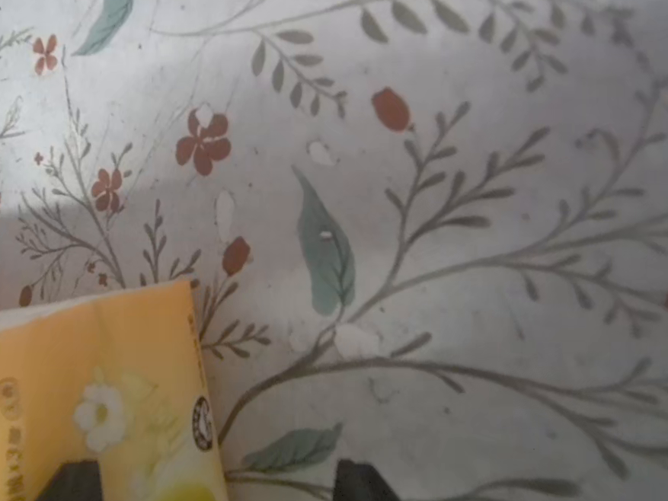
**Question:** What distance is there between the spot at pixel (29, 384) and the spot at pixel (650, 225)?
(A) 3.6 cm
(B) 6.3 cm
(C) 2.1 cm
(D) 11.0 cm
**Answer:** D

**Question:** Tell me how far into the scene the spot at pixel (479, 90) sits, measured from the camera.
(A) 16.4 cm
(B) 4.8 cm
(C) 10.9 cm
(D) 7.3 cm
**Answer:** C

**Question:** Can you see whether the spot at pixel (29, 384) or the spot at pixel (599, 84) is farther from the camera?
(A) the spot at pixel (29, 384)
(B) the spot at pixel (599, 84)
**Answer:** B

